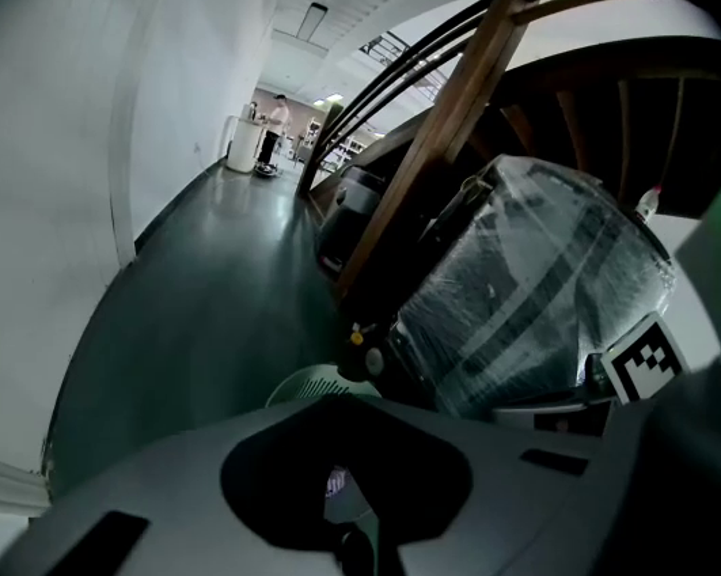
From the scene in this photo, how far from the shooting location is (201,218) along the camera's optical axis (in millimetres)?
1193

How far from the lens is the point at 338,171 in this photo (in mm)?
1872

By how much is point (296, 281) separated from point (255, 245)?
0.423 meters

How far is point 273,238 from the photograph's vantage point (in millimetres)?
1448

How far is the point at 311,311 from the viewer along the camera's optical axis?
105.6 cm

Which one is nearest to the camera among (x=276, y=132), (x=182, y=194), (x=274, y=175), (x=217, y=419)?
(x=217, y=419)

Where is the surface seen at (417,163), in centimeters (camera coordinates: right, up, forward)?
(26.2, 54.9, 83.4)

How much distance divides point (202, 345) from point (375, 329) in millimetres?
785

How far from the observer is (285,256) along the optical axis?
1340 millimetres

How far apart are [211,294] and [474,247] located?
3.503ft

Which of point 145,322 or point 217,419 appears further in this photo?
point 145,322

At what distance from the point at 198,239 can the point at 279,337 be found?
83.9cm

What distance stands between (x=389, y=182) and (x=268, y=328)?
1069 millimetres

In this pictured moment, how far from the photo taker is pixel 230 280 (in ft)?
3.017

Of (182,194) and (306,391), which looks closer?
(306,391)

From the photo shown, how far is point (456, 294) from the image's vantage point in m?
0.637

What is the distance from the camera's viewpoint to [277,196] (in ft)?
7.403

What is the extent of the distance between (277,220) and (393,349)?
1.528m

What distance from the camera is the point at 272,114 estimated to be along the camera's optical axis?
3410mm

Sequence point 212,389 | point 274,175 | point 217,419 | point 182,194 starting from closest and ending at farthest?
point 217,419
point 212,389
point 182,194
point 274,175

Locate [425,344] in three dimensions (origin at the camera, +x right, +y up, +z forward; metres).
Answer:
(0.232, -0.196, 0.700)

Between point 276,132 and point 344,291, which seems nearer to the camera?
point 344,291

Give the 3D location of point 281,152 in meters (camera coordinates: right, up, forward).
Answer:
(-1.884, 3.432, 4.400)
